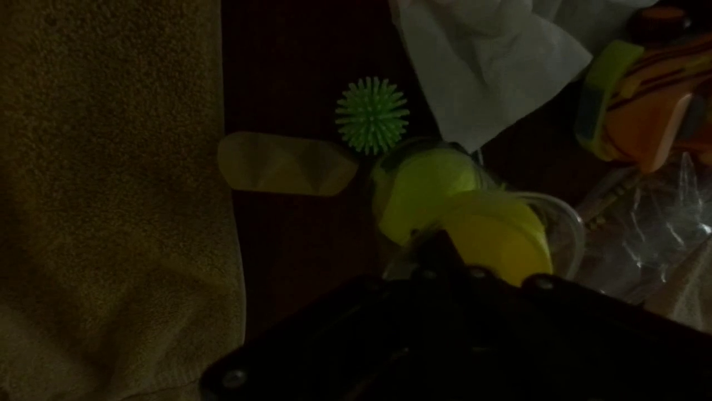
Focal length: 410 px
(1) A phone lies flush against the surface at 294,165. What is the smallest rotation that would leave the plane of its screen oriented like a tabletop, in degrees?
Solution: 29 degrees
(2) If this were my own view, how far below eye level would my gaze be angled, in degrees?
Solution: 50 degrees
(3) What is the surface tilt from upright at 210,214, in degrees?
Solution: 80 degrees
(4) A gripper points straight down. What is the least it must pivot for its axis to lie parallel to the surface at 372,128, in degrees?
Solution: 72 degrees
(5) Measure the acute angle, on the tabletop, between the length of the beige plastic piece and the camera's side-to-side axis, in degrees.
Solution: 13 degrees
